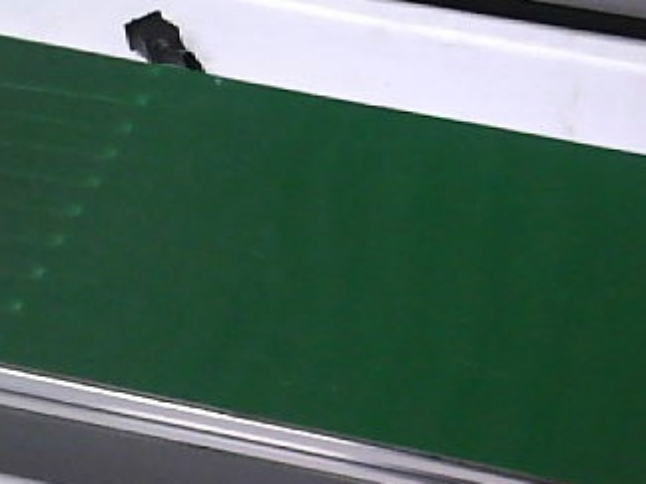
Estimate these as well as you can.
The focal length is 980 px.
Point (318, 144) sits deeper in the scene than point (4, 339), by 56 mm.
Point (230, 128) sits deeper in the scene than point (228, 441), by 79 mm.
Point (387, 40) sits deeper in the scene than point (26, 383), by 219 mm.
